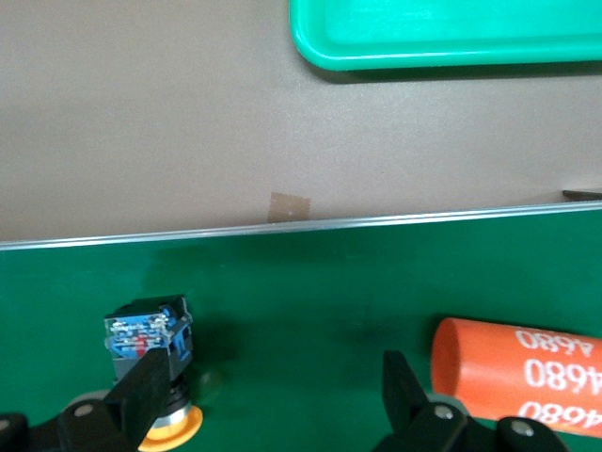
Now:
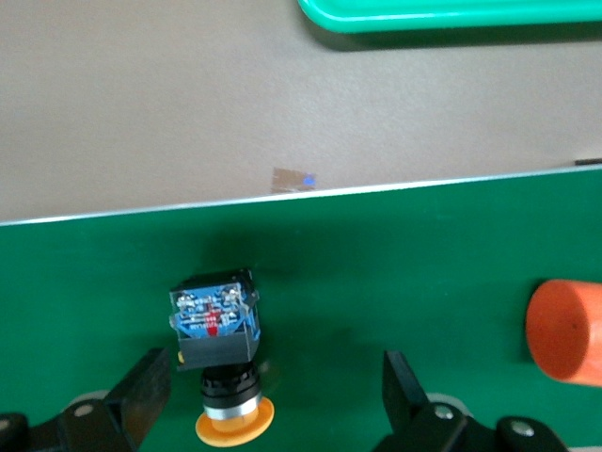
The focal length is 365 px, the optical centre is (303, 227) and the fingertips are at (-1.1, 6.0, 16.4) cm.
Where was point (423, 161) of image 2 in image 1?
[413, 188]
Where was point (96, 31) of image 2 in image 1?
[109, 63]
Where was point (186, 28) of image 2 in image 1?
[191, 61]
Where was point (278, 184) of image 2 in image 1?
[276, 206]
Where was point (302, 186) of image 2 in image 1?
[298, 209]
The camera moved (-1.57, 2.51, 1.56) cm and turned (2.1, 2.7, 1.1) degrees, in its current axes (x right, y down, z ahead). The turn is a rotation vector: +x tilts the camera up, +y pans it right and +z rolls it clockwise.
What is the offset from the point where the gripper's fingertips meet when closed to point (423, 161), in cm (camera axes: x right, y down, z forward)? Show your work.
Same point in image 1: (413, 188)
Lens distortion: small
With the camera's turn undone = (413, 188) rotated by (-2.1, -2.7, -1.1) degrees = (394, 200)
Shift in y = 200 - 161 = 39 px
Pixels from centre = 200 - 227 = -27 px
Depth = (focal length * move down - pixels from centre * move ahead) / shift = (365 * 2.51 - (-27) * 1.56) / 39 = (916.15 - (-42.12)) / 39 = 958.27 / 39 = 24.6 cm
Right of the camera = (x - centre x) * depth / focal length = (423 - 303) * 24.6 / 365 = 8.1 cm
Down from the camera = (y - centre y) * depth / focal length = (161 - 227) * 24.6 / 365 = -4.4 cm
Offset = (right, down, depth) - fingertips = (8.1, -4.4, 24.6) - (-1.1, 6.0, 16.4) = (9.2, -10.4, 8.2) cm
If I closed now, would that point be between the fingertips? no
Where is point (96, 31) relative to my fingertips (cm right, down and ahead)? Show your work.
Same point in image 1: (109, 63)
Lens distortion: small
With the camera's turn undone = (109, 63) rotated by (-2.1, -2.7, -1.1) degrees = (87, 79)
Shift in y = 79 - 31 = 48 px
Pixels from centre = 79 - 227 = -148 px
Depth = (focal length * move down - pixels from centre * move ahead) / shift = (365 * 2.51 - (-148) * 1.56) / 48 = (916.15 - (-230.88)) / 48 = 1147.03 / 48 = 23.9 cm
Right of the camera ≈ -13.7 cm
Down from the camera ≈ -12.9 cm
Offset = (right, down, depth) - fingertips = (-13.7, -12.9, 23.9) - (-1.1, 6.0, 16.4) = (-12.6, -18.9, 7.5) cm
If I closed now, would that point be between the fingertips? no
